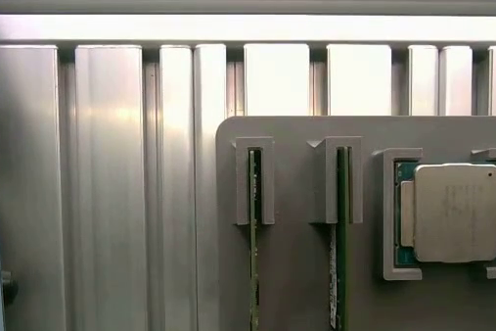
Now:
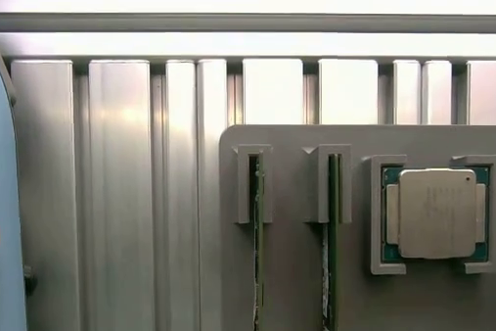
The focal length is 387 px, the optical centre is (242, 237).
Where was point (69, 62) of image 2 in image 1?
[54, 47]
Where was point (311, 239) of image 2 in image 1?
[318, 241]
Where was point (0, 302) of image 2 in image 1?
out of view
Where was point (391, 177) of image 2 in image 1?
[406, 173]
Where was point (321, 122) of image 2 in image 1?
[329, 114]
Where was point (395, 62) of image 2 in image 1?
[411, 47]
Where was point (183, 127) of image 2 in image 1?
[179, 120]
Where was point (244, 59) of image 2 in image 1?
[245, 44]
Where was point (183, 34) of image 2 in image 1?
[178, 17]
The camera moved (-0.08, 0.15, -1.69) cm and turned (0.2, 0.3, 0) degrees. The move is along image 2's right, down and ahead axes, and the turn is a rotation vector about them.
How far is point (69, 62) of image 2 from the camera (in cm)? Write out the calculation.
In image 1: (54, 47)
Lens distortion: small
With the camera's turn undone = (54, 47) rotated by (-0.2, -0.3, 0) degrees = (52, 48)
Disparity in x = 52 - 69 = -17 px
Pixels from centre = 52 - 242 = -190 px
Depth = (focal length × move right - pixels from centre × move ahead) / disparity = (387 × (-0.08) - (-190) × (-1.69)) / (-17) = (-30.96 - 321.1) / (-17) = -352.06 / (-17) = 20.7 cm
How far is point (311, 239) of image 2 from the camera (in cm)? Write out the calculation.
In image 1: (318, 241)
Lens distortion: small
With the camera's turn undone = (318, 241) rotated by (-0.2, -0.3, 0) degrees = (316, 242)
Disparity in x = 316 - 311 = 5 px, too small to triangulate
Estimated depth ≈ 19.7 cm
